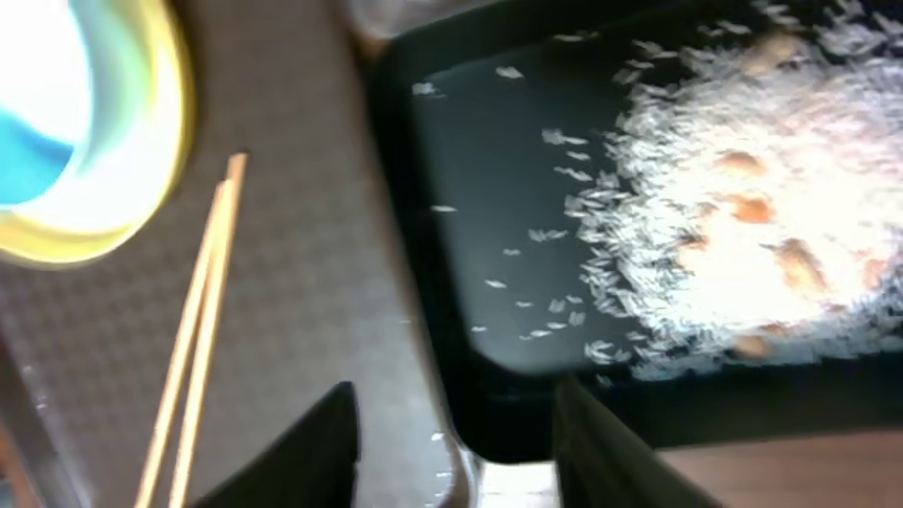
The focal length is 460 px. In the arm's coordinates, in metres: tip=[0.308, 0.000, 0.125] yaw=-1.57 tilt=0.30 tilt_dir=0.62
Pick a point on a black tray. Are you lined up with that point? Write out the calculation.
Black tray: pixel (469, 160)
Where the gripper would land: (497, 273)
Offset right in the picture ≈ -0.015 m
Offset up in the picture ≈ 0.054 m
Picture right, in the arm's axes = (cos(yaw), sin(yaw)) = (cos(-1.57), sin(-1.57)) = (0.001, -1.000)
Picture up, in the arm's axes = (-sin(yaw), cos(yaw)) = (1.000, 0.001)
Move = offset right · picture right + offset up · picture up = -0.015 · (0.001, -1.000) + 0.054 · (1.000, 0.001) = (0.054, 0.015) m
New position = tip + move = (0.308, 0.000) + (0.054, 0.015) = (0.362, 0.015) m
Distance to move = √(0.054² + 0.015²) = 0.056 m
Lined up (within 0.02 m)? 0.056 ≥ 0.02, so no
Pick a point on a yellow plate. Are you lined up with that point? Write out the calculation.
Yellow plate: pixel (43, 246)
Where the gripper would land: (497, 273)
Offset right in the picture ≈ -0.259 m
Offset up in the picture ≈ 0.005 m
Picture right, in the arm's axes = (cos(yaw), sin(yaw)) = (cos(-1.57), sin(-1.57)) = (0.001, -1.000)
Picture up, in the arm's axes = (-sin(yaw), cos(yaw)) = (1.000, 0.001)
Move = offset right · picture right + offset up · picture up = -0.259 · (0.001, -1.000) + 0.005 · (1.000, 0.001) = (0.005, 0.259) m
New position = tip + move = (0.308, 0.000) + (0.005, 0.259) = (0.313, 0.259) m
Distance to move = √(0.005² + 0.259²) = 0.259 m
Lined up (within 0.02 m)? 0.259 ≥ 0.02, so no
